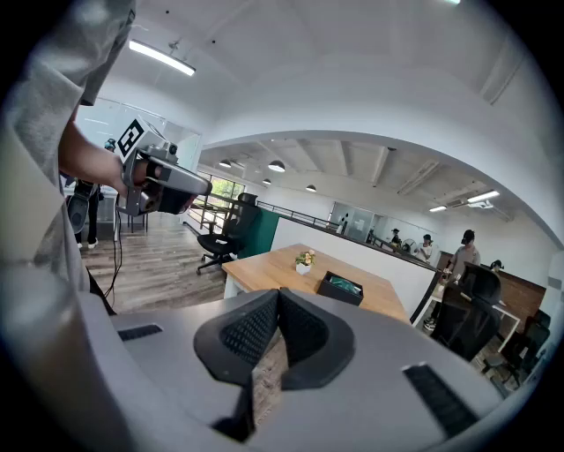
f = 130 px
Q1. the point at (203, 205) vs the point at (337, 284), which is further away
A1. point at (203, 205)

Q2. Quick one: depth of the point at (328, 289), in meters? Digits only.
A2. 0.58

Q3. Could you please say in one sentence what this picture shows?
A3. A wide, fisheye view of an open office shows a dark gripper in the foreground, a wooden table with a small potted plant and a dark box, and several people in the background.

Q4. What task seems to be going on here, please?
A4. Possibly handling items with hand-held grippers

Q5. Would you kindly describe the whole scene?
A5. The photo is a fisheye view of a bright office with white walls, a wood-look floor and black office chairs. A dark gripper is at the bottom, and on the left a person in a grey top holds a device with a black-and-white square marker. Beyond them are a wooden table with a small flower pot and a dark open box, a low partition, and several people on the right.

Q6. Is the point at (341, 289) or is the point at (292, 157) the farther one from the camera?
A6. point at (292, 157)

